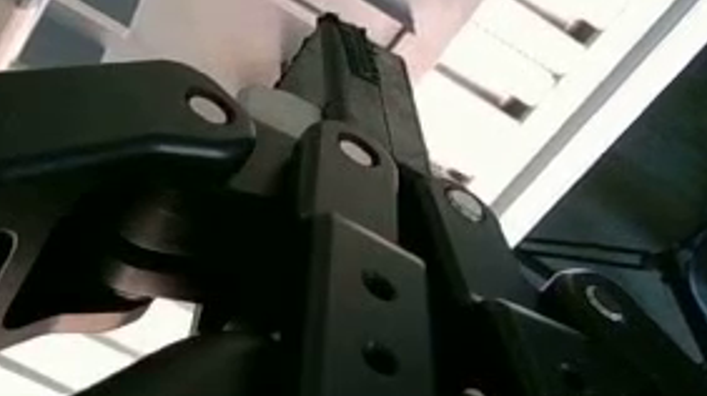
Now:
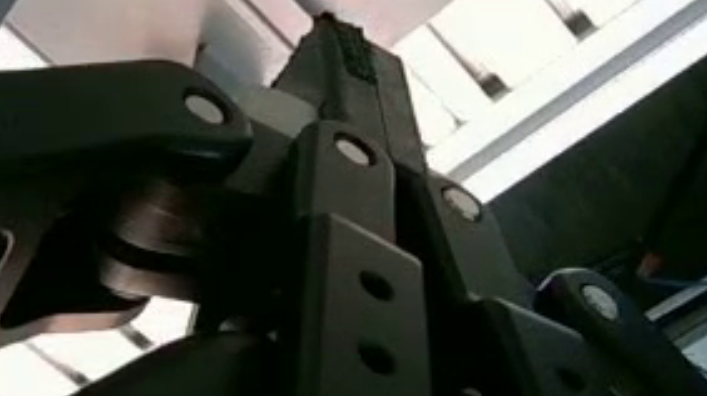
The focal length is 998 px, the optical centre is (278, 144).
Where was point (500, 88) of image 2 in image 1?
[591, 33]
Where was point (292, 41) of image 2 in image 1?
hidden
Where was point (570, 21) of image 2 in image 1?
out of view
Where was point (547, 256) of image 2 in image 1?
out of view
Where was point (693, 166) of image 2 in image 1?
out of view
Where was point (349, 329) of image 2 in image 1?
on the gripper
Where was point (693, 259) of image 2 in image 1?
out of view
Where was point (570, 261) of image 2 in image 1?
out of view
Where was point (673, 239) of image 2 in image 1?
out of view
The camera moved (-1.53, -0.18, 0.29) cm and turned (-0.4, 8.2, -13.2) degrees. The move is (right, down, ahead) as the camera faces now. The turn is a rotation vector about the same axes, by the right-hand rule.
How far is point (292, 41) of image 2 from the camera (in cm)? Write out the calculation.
Same point in image 1: hidden, so can't triangulate
Estimated depth ≈ 36.0 cm
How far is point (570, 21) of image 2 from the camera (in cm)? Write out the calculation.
Same point in image 1: out of view, so can't triangulate
Estimated depth ≈ 37.2 cm
